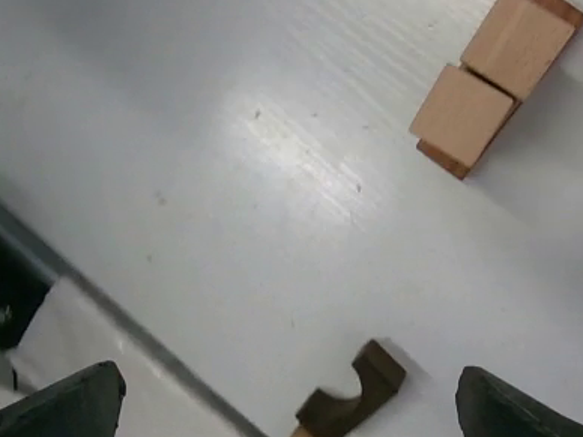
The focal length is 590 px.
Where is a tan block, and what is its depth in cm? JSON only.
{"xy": [465, 111], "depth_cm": 23.0}
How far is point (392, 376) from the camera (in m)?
0.333
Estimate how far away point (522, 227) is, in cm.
30.6
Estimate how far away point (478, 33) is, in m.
0.221
